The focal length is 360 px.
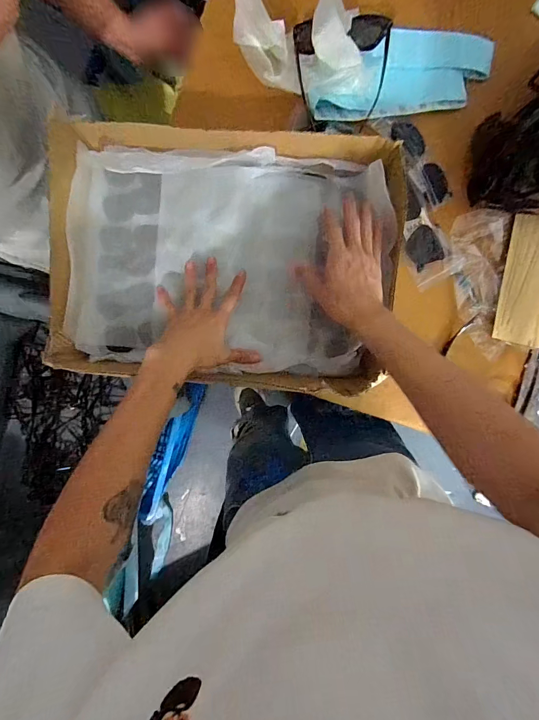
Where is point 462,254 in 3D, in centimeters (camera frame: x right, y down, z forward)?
(29.7, -16.2, 55.4)

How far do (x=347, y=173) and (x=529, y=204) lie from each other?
28.4 centimetres

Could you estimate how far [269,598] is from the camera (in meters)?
0.279

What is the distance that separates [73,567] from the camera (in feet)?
0.984

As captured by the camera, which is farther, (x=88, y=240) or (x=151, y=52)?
(x=151, y=52)

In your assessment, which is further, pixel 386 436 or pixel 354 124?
pixel 386 436

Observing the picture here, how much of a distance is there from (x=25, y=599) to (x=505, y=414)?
0.447 meters

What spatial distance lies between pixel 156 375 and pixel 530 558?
35.2 cm

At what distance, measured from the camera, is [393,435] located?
664mm

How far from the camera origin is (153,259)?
0.534 meters

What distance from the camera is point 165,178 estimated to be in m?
0.507

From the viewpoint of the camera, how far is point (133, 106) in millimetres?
946

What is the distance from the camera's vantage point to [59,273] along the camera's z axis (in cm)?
47.1

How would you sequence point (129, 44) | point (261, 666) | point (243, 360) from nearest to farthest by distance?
point (261, 666), point (243, 360), point (129, 44)

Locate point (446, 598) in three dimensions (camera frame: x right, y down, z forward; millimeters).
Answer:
(112, 151, 229)

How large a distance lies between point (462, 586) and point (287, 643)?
0.119 metres

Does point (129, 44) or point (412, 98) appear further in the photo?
point (129, 44)

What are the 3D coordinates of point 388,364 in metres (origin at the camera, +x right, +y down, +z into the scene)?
(0.137, 0.006, 0.414)

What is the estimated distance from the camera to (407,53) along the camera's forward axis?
53.7 cm

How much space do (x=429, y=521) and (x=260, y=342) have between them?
320mm

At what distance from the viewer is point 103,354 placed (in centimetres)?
53.4

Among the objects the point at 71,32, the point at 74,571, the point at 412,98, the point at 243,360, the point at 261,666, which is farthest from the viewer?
the point at 71,32

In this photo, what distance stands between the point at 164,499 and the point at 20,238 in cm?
100.4
